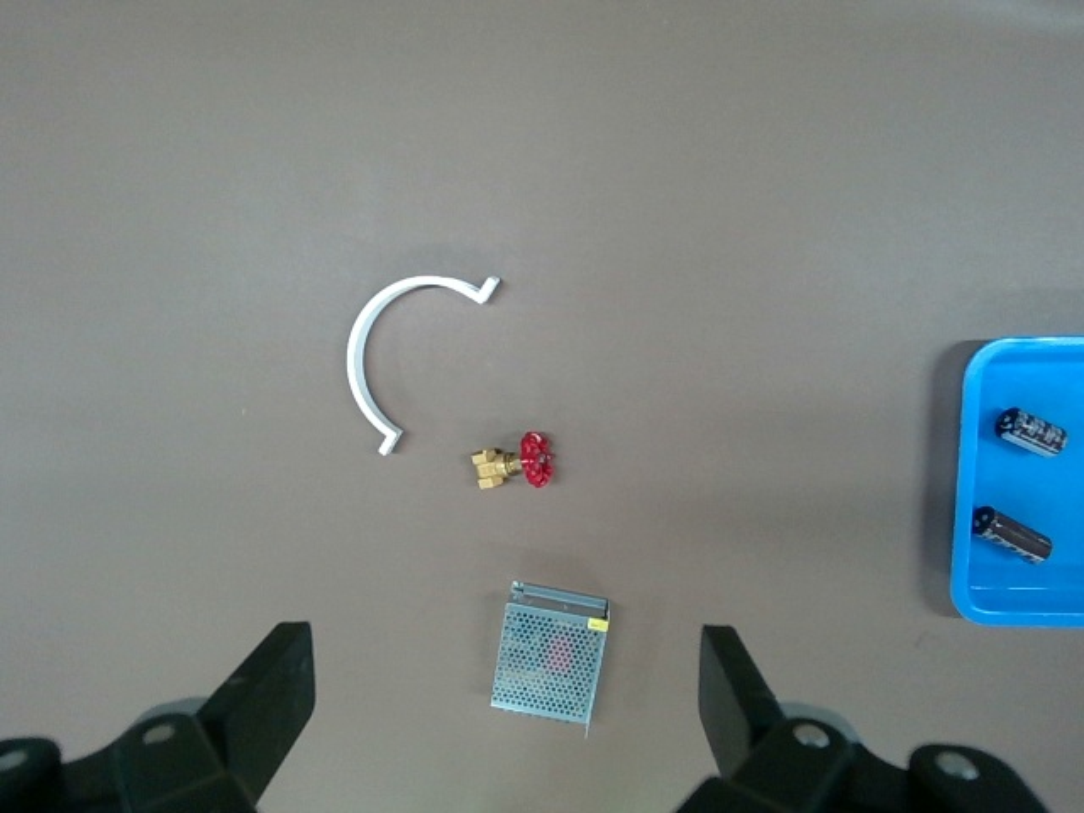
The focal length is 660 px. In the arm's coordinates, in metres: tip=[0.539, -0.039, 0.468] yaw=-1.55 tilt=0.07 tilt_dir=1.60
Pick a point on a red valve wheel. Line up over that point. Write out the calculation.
Red valve wheel: pixel (536, 458)
Where the gripper would land: (573, 434)
Gap right in the picture ≈ -0.032 m
Gap up in the picture ≈ -0.016 m
Picture right, in the arm's axes = (cos(yaw), sin(yaw)) = (cos(-1.55), sin(-1.55)) = (0.021, -1.000)
Picture up, in the arm's axes = (-sin(yaw), cos(yaw)) = (1.000, 0.021)
Move = gap right × picture right + gap up × picture up = -0.032 × (0.021, -1.000) + (-0.016) × (1.000, 0.021) = (-0.017, 0.032) m
Goal = tip + move = (0.539, -0.039) + (-0.017, 0.032) = (0.522, -0.007) m
Distance to move = √((-0.017)² + 0.032²) = 0.036 m
Lined up already (within 0.02 m)? 0.036 ≥ 0.02, so no
